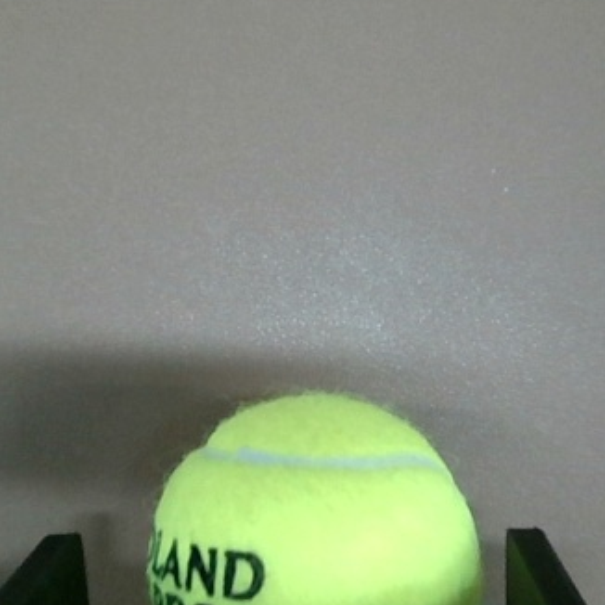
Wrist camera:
Is the fingertip distance to the yellow-green tennis ball shorter than 0.82 in?
Answer: no
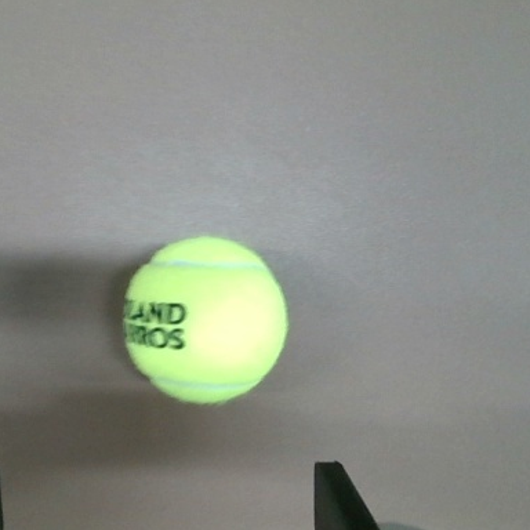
Is the fingertip distance to the tennis ball shorter than 1.4 in?
Answer: no
